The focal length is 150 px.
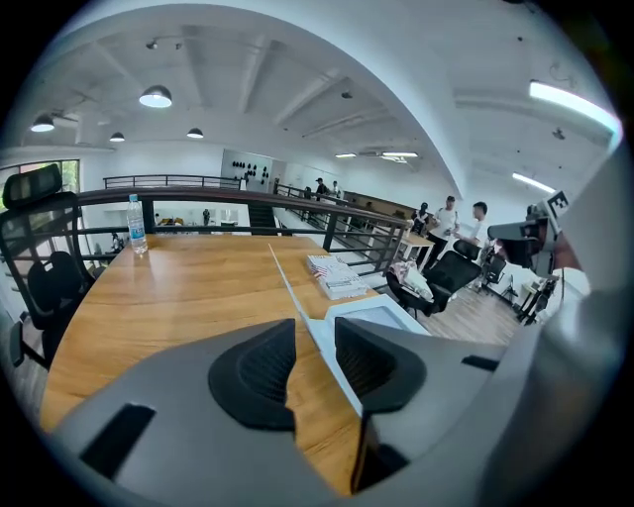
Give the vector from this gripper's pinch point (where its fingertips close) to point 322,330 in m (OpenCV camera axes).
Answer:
(0.012, 0.150, 0.236)

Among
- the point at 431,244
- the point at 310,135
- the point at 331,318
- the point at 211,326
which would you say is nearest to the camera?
the point at 211,326

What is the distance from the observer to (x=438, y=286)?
967 millimetres

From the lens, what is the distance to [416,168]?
4.491 meters

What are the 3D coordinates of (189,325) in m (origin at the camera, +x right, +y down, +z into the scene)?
(-0.288, 0.177, 0.263)

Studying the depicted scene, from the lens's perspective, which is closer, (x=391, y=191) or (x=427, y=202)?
(x=427, y=202)

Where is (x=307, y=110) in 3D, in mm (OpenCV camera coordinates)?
(-212, -4302, 3627)

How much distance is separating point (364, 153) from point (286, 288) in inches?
244.63

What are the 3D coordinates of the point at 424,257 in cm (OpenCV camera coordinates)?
(233.3, 18.8, 275.0)

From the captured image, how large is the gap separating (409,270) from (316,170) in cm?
671.9

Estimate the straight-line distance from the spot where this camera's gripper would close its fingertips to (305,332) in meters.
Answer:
0.279

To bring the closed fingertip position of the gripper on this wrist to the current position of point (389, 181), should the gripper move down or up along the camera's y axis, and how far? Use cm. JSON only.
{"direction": "up", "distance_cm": 280.8}

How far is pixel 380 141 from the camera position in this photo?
4.234m

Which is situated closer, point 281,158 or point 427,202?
point 427,202

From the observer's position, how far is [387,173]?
17.742ft

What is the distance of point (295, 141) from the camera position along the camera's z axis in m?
5.640

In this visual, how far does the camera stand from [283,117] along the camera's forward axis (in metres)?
4.213

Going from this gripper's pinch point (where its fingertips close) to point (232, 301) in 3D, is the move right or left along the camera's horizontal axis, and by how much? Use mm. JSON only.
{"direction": "left", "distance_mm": 234}

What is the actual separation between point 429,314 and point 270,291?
1.336 metres

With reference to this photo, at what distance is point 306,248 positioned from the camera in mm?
831

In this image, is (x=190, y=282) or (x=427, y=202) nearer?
(x=190, y=282)

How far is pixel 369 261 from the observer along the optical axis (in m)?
1.831

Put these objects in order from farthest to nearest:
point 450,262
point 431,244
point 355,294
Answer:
point 431,244 > point 450,262 > point 355,294

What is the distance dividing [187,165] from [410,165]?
8.084 meters

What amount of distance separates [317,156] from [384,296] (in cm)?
746.7

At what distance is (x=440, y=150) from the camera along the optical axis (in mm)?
1574

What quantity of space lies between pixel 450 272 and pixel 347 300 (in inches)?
58.18
